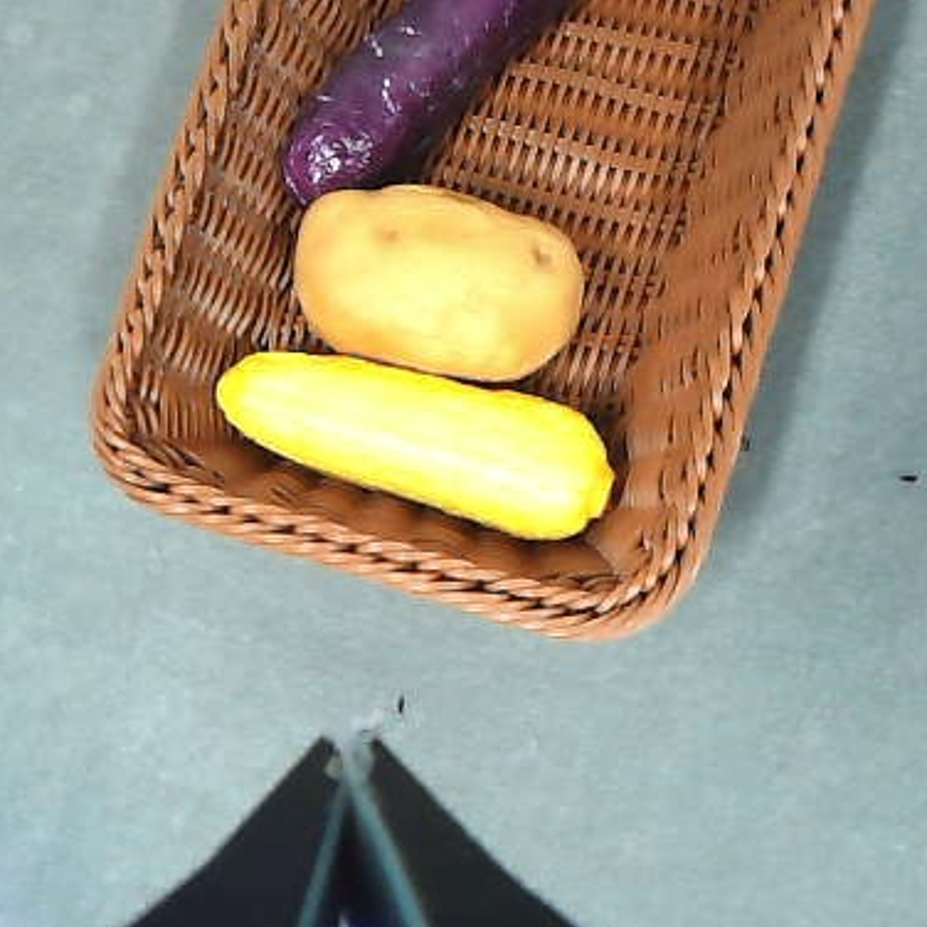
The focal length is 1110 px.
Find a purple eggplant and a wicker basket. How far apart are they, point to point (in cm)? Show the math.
Purple eggplant: at (395, 94), depth ≈ 36.2 cm
Wicker basket: at (657, 129), depth ≈ 39.8 cm
Difference in the image plane ≈ 9.4 cm
Depth difference = 39.8 − 36.2 = 3.6 cm
Distance = √(difference in the image plane² + depth difference²) = √(9.4² + 3.6²) = 10.1 cm
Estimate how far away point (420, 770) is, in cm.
38.9
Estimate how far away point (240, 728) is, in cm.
39.9
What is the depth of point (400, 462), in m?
0.350
